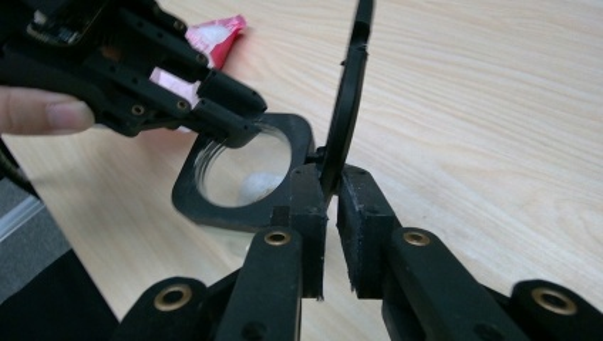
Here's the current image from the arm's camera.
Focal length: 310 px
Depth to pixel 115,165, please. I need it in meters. 0.311 metres
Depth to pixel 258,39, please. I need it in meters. 0.373 metres
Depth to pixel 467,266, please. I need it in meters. 0.200 metres
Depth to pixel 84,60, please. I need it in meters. 0.144 metres
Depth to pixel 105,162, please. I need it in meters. 0.316 metres
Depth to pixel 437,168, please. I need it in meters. 0.240 metres
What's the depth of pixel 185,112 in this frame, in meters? 0.161 metres
